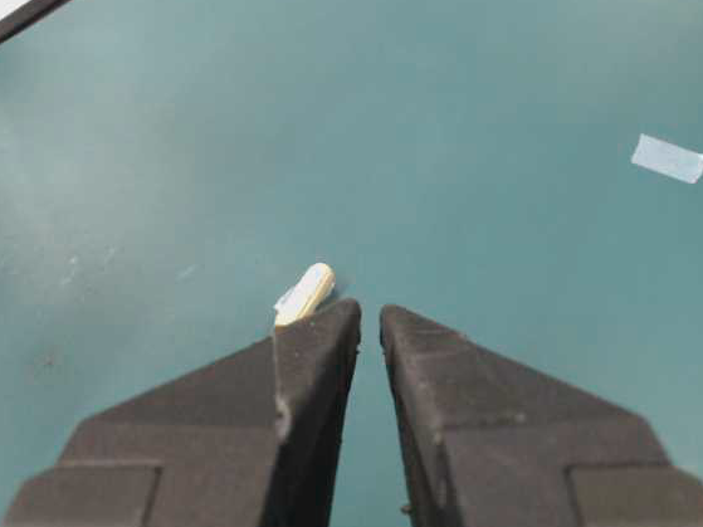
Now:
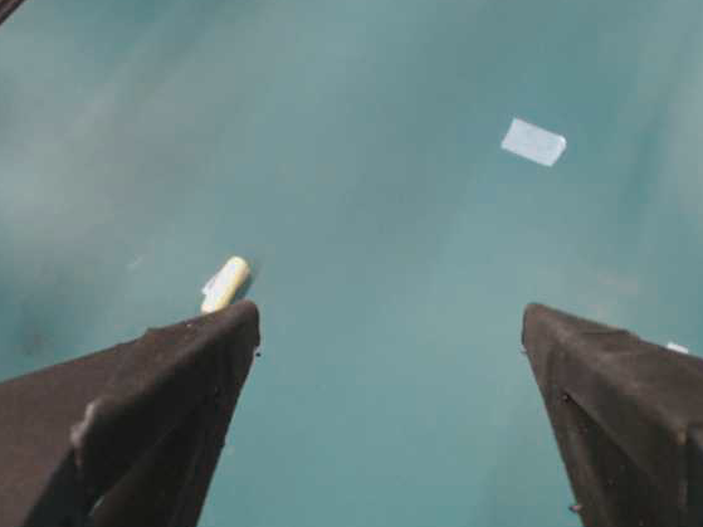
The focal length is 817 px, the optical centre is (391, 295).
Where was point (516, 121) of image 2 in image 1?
[644, 137]
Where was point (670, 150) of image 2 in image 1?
out of view
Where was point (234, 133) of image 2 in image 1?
[313, 139]
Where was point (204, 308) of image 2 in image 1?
[279, 323]
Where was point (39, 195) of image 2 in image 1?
[74, 194]
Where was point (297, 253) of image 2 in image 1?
[395, 267]
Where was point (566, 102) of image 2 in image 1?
[698, 121]
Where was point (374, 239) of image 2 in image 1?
[490, 255]
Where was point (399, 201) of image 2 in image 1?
[516, 215]
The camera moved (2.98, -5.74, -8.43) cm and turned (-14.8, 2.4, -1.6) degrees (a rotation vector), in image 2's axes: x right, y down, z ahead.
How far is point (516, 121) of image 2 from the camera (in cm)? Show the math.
Match in image 1: (644, 137)
Lens distortion: small
With the camera's turn undone = (644, 137) rotated by (14.8, -2.4, 1.6) degrees = (635, -88)
Shift in y = -88 - 121 = -209 px
Pixels from centre = -88 - 295 = -383 px
Depth = (focal length × move down - pixels from centre × move ahead) / shift = (817 × (-5.74) - (-383) × (-8.43)) / (-209) = (-4689.58 - 3228.69) / (-209) = -7918.27 / (-209) = 37.9 cm
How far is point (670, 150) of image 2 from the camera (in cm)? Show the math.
Match in image 1: out of view, so can't triangulate
Estimated depth ≈ 39.7 cm
